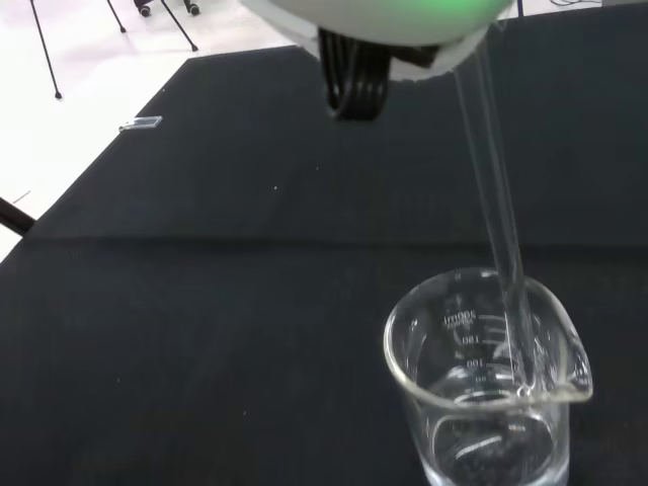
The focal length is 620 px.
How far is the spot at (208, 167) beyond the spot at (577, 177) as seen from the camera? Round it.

14 cm

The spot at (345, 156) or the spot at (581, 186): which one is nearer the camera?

the spot at (581, 186)

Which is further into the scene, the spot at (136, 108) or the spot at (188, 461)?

the spot at (136, 108)

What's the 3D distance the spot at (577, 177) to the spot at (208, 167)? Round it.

31 cm

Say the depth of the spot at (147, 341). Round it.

41 cm

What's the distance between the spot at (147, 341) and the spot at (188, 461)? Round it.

10 cm

